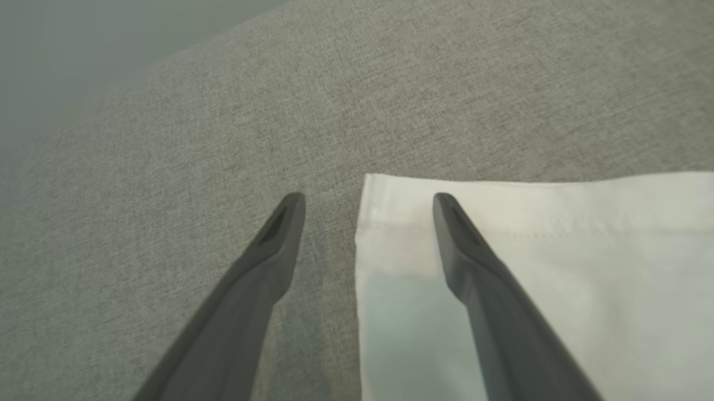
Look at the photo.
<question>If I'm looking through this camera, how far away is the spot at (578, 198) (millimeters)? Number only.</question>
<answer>107</answer>
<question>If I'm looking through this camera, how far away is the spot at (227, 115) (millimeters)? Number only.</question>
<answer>160</answer>
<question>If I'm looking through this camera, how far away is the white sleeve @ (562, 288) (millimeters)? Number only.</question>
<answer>100</answer>
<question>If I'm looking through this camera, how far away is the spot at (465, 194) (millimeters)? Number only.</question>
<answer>121</answer>
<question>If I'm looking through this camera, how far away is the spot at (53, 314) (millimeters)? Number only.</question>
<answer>145</answer>
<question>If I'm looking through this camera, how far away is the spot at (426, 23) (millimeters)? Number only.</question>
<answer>156</answer>
